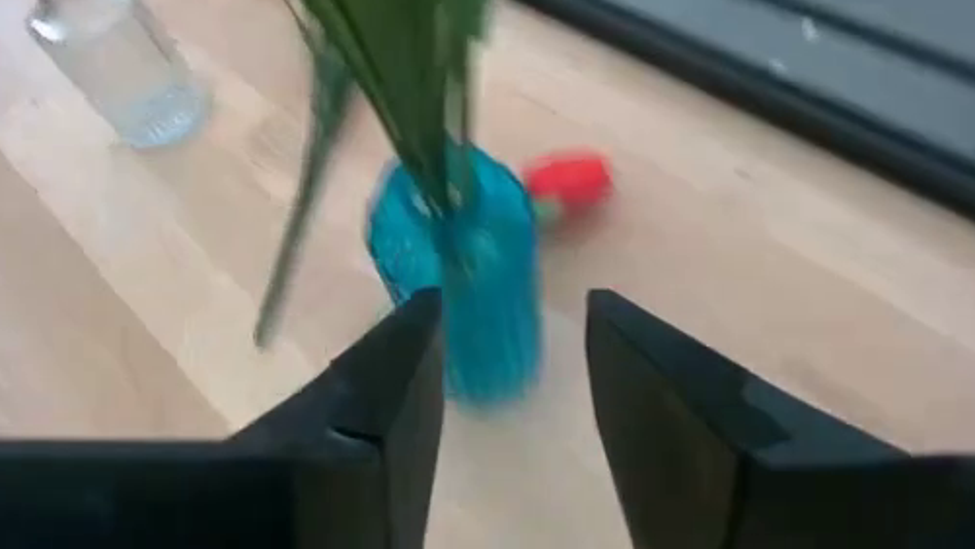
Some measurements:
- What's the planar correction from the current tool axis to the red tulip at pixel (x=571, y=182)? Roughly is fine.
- right 4 centimeters / down 4 centimeters
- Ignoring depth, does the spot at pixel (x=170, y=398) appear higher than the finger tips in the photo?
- no
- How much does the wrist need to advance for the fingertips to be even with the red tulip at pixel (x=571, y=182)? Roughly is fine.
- ~19 centimeters
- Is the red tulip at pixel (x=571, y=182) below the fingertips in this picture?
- no
